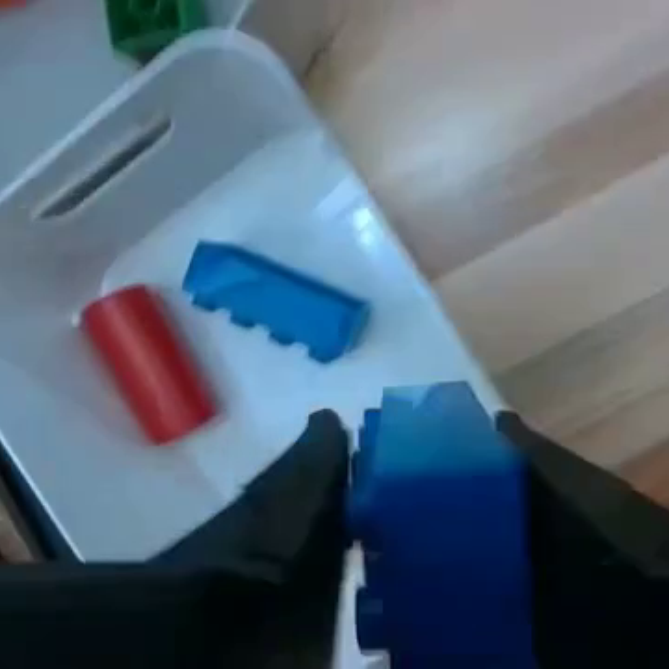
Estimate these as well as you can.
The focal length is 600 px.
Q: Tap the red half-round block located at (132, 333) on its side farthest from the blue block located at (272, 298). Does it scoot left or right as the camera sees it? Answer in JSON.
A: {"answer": "right"}
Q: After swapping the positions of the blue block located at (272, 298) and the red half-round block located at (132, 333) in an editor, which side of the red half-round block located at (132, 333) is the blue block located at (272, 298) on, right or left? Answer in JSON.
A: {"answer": "left"}
